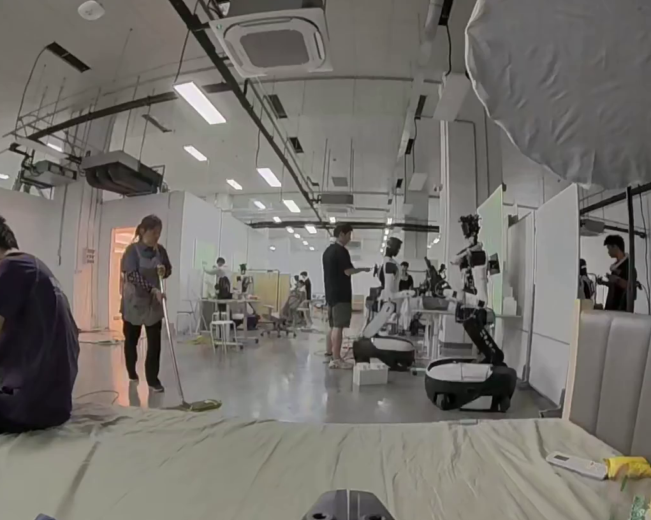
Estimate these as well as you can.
Input: As seen in the photo, which lies farther from the camera: the spot at <491, 443> or the spot at <348, 48>?
Output: the spot at <348, 48>
Input: How far into the scene is the spot at <94, 140>, counting from the camera?
Output: around 6.60 meters
Input: Which has more distance from the camera: the spot at <44, 372> or the spot at <390, 127>?
Output: the spot at <390, 127>
Input: Give me the range from the camera to the spot at <187, 359>.
Output: around 4.52 meters
Input: Length of the straight line joining the spot at <94, 140> and the spot at <44, 372>?
Output: around 7.72 meters
